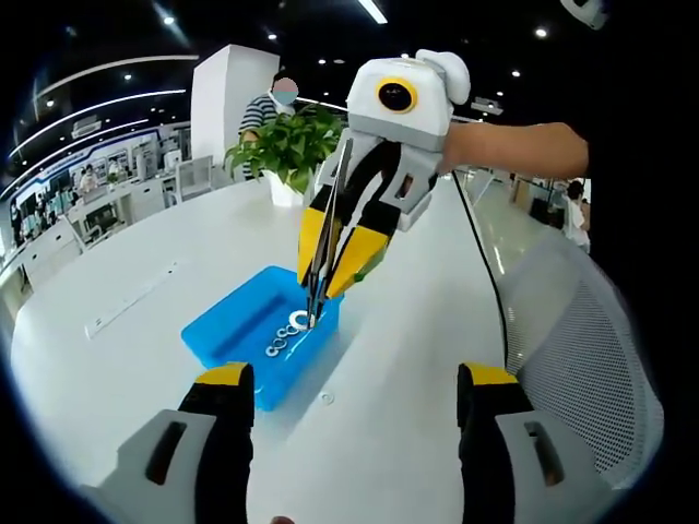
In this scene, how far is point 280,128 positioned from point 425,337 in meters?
0.66

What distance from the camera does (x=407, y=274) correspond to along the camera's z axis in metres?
0.41

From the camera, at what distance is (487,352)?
0.25 meters

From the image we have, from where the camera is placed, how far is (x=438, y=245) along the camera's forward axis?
0.53 metres

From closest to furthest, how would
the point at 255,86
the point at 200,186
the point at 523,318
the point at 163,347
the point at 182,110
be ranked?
the point at 163,347 → the point at 523,318 → the point at 200,186 → the point at 255,86 → the point at 182,110

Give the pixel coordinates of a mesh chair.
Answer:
(591, 329)

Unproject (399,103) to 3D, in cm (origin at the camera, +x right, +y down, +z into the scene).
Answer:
(3.0, -10.4, 12.2)

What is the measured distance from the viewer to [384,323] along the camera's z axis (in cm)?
30.2

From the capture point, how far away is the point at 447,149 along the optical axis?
18.3 centimetres

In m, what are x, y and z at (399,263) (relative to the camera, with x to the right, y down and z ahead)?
(0.089, 0.002, 0.443)

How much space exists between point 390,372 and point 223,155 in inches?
131.37

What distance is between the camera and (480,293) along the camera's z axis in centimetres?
36.7

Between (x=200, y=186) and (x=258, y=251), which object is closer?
(x=258, y=251)

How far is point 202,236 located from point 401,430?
605mm

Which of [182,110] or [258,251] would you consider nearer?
[258,251]

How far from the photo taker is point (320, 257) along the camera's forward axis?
0.449 ft

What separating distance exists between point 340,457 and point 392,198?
0.21 m

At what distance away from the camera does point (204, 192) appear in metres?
2.06
